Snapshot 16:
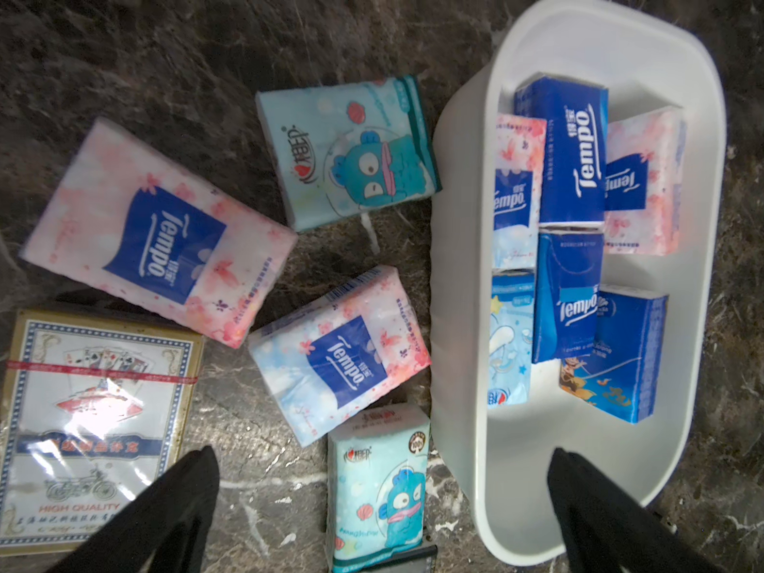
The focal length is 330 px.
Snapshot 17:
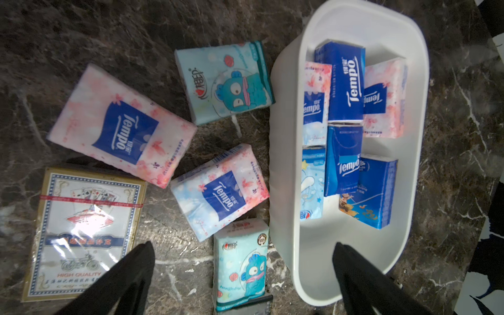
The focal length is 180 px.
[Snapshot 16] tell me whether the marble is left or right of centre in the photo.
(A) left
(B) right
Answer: (A) left
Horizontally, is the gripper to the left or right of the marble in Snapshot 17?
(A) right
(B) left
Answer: (A) right
